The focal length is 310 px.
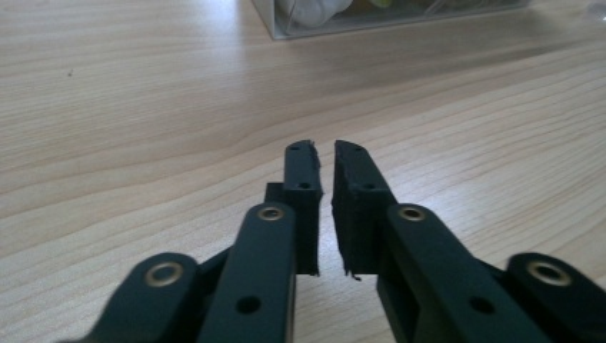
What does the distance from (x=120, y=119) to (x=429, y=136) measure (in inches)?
7.09

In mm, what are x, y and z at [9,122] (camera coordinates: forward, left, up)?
(166, 158, 27)

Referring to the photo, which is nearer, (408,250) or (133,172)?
(408,250)

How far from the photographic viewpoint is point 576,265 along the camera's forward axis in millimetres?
148

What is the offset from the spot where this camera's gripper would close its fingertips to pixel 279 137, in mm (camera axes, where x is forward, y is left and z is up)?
(69, 18, 15)

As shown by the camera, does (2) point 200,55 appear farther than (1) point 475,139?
Yes

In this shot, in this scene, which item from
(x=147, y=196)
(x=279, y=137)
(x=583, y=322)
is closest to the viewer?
(x=583, y=322)

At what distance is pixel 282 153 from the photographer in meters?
0.170

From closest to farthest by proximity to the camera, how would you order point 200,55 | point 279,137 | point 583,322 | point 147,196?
point 583,322, point 147,196, point 279,137, point 200,55

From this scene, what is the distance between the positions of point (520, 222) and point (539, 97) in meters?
0.113

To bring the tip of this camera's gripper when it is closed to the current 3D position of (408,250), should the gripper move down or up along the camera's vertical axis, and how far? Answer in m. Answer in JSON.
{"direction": "down", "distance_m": 0.021}

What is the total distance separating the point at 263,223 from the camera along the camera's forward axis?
0.237 feet

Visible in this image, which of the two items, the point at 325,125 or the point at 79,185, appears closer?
the point at 79,185

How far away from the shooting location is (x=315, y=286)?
13.2 cm

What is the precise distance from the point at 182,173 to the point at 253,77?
0.082m

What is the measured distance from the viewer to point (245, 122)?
0.181 meters

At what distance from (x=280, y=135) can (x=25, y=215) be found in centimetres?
12.6

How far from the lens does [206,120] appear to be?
7.05 inches

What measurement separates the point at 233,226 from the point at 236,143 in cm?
4.9

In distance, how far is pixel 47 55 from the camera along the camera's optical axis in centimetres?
19.8

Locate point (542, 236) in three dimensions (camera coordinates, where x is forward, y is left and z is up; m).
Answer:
(0.155, -0.121, -0.033)

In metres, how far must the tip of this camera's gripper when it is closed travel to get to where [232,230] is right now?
0.060

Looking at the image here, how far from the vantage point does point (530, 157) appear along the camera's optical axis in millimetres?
185

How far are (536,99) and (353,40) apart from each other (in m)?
0.137

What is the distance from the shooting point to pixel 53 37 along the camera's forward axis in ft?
0.683

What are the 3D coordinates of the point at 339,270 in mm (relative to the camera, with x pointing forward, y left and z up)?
(137, -16, -44)

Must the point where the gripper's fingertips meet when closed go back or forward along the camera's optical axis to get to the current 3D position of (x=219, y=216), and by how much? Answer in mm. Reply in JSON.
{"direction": "forward", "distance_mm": 39}
